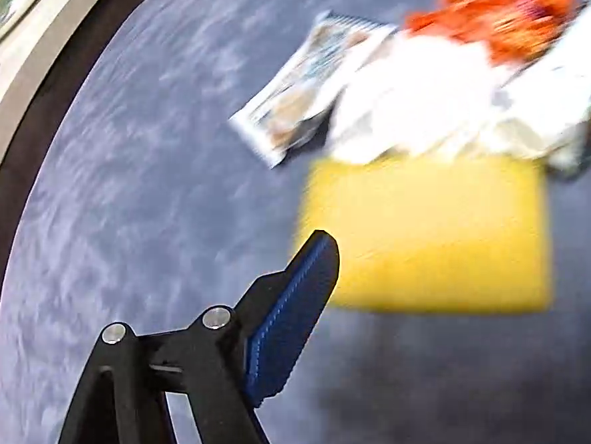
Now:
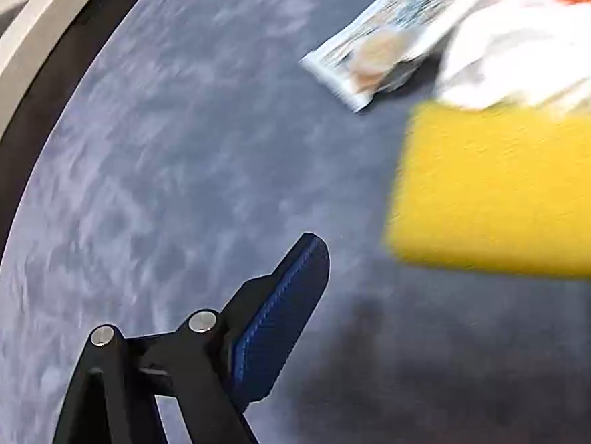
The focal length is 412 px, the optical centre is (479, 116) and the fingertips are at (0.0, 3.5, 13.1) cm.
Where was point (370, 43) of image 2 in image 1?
[283, 101]
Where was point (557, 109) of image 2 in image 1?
[442, 154]
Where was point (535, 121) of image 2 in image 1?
[419, 169]
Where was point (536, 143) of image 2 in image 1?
[418, 191]
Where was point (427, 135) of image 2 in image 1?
[320, 191]
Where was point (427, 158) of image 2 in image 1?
[320, 212]
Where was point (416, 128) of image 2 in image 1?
[312, 185]
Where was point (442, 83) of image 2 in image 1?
[332, 140]
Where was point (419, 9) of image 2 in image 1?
[323, 64]
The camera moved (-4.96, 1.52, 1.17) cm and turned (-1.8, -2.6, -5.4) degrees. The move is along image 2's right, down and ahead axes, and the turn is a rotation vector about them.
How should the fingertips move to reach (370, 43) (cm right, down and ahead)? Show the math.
In image 1: (283, 101)
Lens distortion: too large to triangulate
Estimated depth ≈ 25.1 cm
Right of the camera ≈ -6.9 cm
Down from the camera ≈ -4.6 cm
From the fingertips = (right, down, depth) - fingertips = (-6.9, -4.6, 25.1) - (0.0, 3.5, 13.1) = (-6.9, -8.1, 12.0) cm
Would the fingertips close on that exact spot? no
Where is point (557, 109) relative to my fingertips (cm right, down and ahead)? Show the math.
In image 1: (442, 154)
Lens distortion: small
Without the rotation = (442, 154) rotated by (1.8, 2.6, 5.4) degrees = (458, 138)
Shift in x = 458 - 557 = -99 px
Pixels from centre = 458 - 479 = -21 px
Depth = (focal length · move right - pixels from centre · move ahead) / shift = (412 · (-4.96) - (-21) · 1.17) / (-99) = (-2043.52 - (-24.57)) / (-99) = -2018.95 / (-99) = 20.4 cm
Right of the camera = (x - centre x) · depth / focal length = (557 - 479) · 20.4 / 412 = 3.9 cm
Down from the camera = (y - centre y) · depth / focal length = (109 - 116) · 20.4 / 412 = -0.3 cm
From the fingertips = (right, down, depth) - fingertips = (3.9, -0.3, 20.4) - (0.0, 3.5, 13.1) = (3.9, -3.8, 7.3) cm
Would the fingertips close on that exact spot? no
